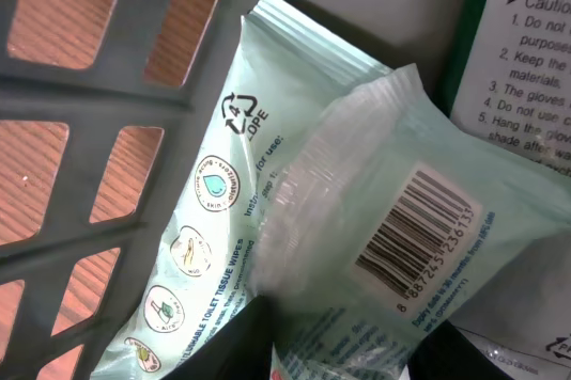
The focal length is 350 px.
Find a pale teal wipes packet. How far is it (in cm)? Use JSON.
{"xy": [410, 207], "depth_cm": 7.1}
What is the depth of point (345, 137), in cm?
7.4
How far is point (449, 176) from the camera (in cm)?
7.1
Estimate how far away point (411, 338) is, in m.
0.074
